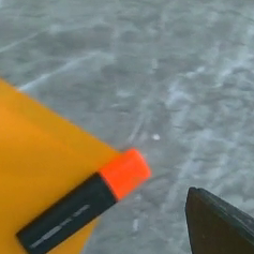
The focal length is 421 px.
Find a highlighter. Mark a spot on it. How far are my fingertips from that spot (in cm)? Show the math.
Where the fingertips would meet: at (65, 195), depth ≈ 14.9 cm
Highlighter: at (83, 204), depth ≈ 29.2 cm
Forward = object depth − fingertip depth = 29.2 − 14.9 = 14.3 cm
Right of the fingertips ≈ 0.7 cm
Down from the fingertips ≈ 2.3 cm
Total distance = √(forward² + right² + down²) = √(14.3² + 0.7² + 2.3²) = 14.5 cm
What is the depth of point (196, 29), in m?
0.330
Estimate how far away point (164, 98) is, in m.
0.326
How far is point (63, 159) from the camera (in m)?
0.301
